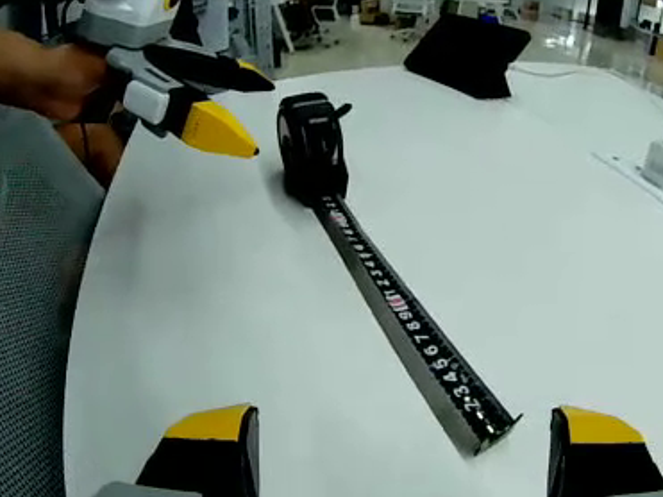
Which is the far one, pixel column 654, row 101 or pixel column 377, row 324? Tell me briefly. Pixel column 654, row 101, by depth.
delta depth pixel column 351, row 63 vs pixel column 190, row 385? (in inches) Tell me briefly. It's 120.7 inches deeper.
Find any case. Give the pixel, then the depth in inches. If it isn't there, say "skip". column 311, row 142, 11.9 inches
